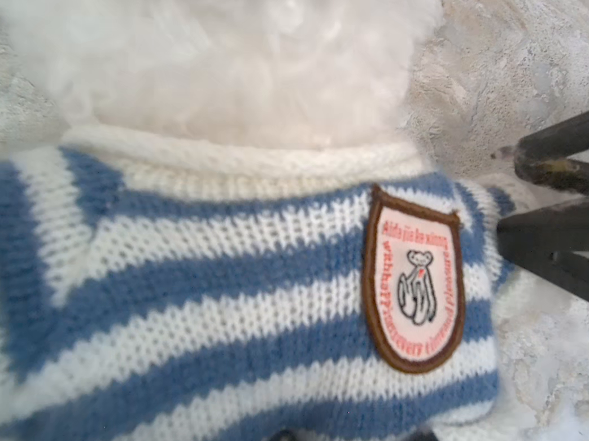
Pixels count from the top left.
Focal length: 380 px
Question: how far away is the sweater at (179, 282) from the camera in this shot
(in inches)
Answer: 2.8

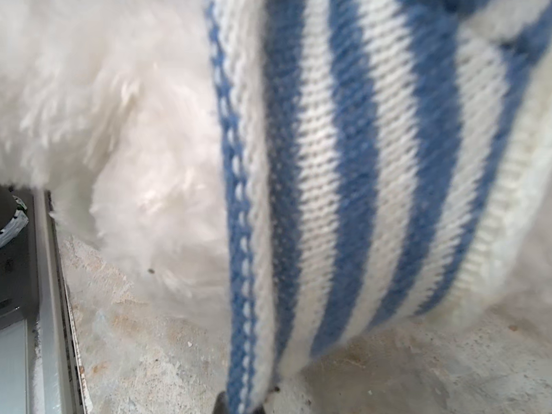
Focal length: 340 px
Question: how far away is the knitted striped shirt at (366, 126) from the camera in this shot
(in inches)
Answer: 2.1

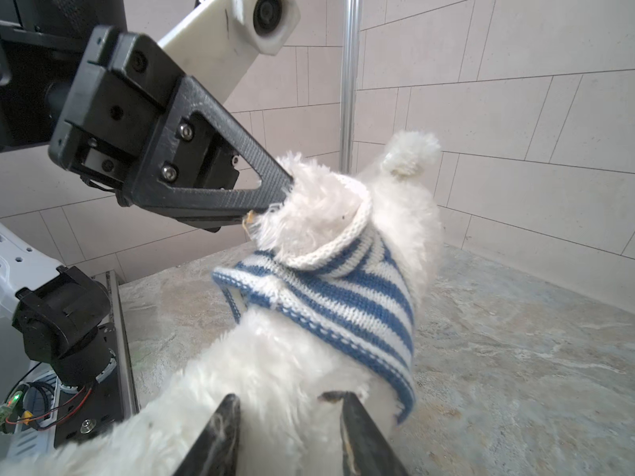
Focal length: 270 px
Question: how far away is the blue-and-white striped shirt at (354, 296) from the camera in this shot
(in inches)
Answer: 4.3

